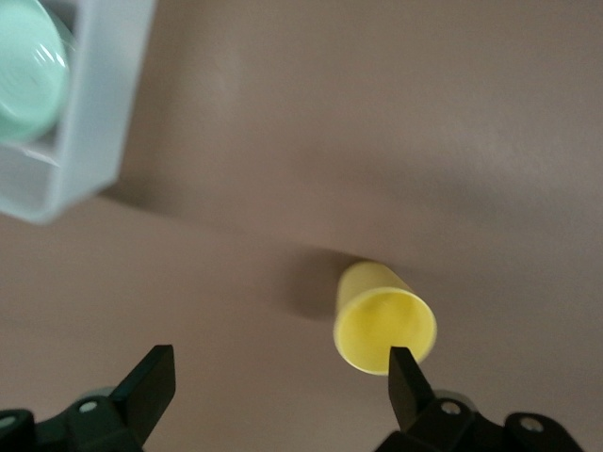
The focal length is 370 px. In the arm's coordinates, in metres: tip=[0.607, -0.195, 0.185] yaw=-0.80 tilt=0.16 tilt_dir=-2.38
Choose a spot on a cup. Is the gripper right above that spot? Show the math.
Cup: pixel (382, 315)
Where the gripper would land: (293, 246)
Error right in the image ~ 0.081 m
Error up in the image ~ -0.063 m
Image right, in the arm's axes = (cos(yaw), sin(yaw)) = (cos(-0.80), sin(-0.80)) = (0.697, -0.717)
Image up, in the arm's axes = (-sin(yaw), cos(yaw)) = (0.717, 0.697)
Move = error right * image right + error up * image up = 0.081 * (0.697, -0.717) + (-0.063) * (0.717, 0.697) = (0.011, -0.102) m
Goal = tip + move = (0.607, -0.195) + (0.011, -0.102) = (0.618, -0.297) m
Distance to move = sqrt(0.011**2 + (-0.102)**2) = 0.103 m
Lined up (within 0.02 m)? 0.103 >= 0.02, so no
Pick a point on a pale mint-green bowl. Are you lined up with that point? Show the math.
Pale mint-green bowl: pixel (34, 38)
Where the gripper would land: (293, 246)
Error right in the image ~ -0.207 m
Error up in the image ~ 0.184 m
Image right, in the arm's axes = (cos(yaw), sin(yaw)) = (cos(-0.80), sin(-0.80)) = (0.697, -0.717)
Image up, in the arm's axes = (-sin(yaw), cos(yaw)) = (0.717, 0.697)
Move = error right * image right + error up * image up = -0.207 * (0.697, -0.717) + 0.184 * (0.717, 0.697) = (-0.012, 0.277) m
Goal = tip + move = (0.607, -0.195) + (-0.012, 0.277) = (0.595, 0.082) m
Distance to move = sqrt((-0.012)**2 + 0.277**2) = 0.277 m
Lined up (within 0.02 m)? 0.277 >= 0.02, so no
